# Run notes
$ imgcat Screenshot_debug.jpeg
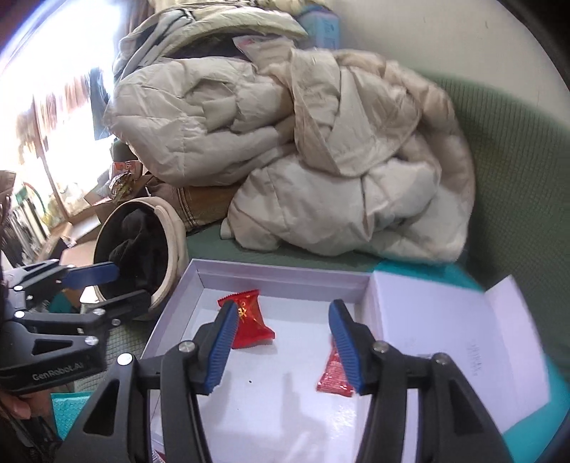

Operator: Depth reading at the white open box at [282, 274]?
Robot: It's roughly 10.0in from the lens.
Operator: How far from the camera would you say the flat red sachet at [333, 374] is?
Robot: It's 7.6in away.
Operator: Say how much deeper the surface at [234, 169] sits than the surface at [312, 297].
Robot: Estimated 3.6in.
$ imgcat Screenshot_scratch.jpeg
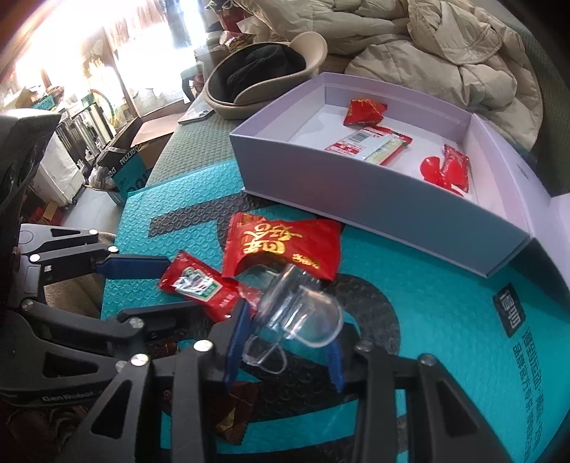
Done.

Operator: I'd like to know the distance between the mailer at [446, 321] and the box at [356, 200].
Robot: ~3.9in
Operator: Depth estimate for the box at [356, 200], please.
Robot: The depth is 5.2in.
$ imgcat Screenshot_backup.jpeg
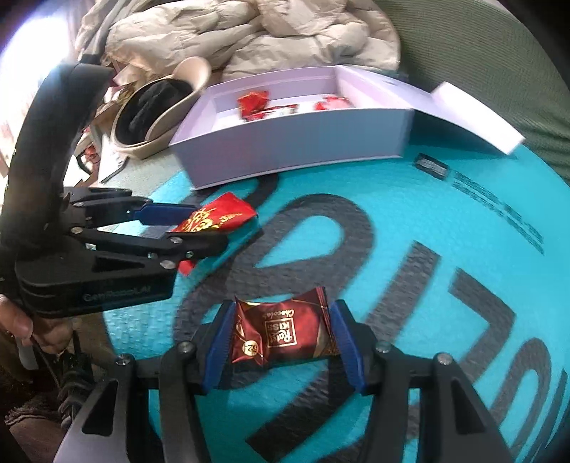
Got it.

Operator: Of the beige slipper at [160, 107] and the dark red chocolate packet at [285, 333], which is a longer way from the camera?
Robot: The beige slipper is the more distant one.
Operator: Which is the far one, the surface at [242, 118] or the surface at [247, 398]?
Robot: Looks like the surface at [242, 118].
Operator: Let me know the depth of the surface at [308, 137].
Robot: The camera is 6.8in from the surface at [308, 137].
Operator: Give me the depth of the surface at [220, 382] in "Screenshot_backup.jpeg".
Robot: I'd say 4.4in.
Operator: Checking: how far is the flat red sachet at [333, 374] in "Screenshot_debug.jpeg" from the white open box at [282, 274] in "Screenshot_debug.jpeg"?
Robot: It comes to 5.0in.
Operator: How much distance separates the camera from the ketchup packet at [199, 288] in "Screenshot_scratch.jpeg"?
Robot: 5.2in.
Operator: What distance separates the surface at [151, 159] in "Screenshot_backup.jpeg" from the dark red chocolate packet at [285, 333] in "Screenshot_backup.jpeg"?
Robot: My estimate is 13.8in.
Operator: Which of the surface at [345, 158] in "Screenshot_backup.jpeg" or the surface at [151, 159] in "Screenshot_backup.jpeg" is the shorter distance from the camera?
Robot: Looks like the surface at [345, 158] in "Screenshot_backup.jpeg".
